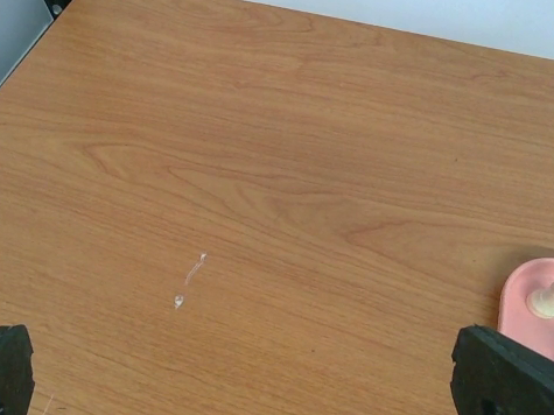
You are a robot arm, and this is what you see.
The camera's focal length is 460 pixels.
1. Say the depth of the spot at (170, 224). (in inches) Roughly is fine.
Approximately 12 in.
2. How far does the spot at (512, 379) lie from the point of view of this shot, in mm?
Approximately 79 mm.
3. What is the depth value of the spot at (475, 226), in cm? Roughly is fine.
Approximately 31 cm.
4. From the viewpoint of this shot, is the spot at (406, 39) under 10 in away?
No.
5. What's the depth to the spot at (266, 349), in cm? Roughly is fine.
Approximately 27 cm.
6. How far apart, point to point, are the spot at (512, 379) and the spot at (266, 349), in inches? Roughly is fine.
Approximately 8 in.
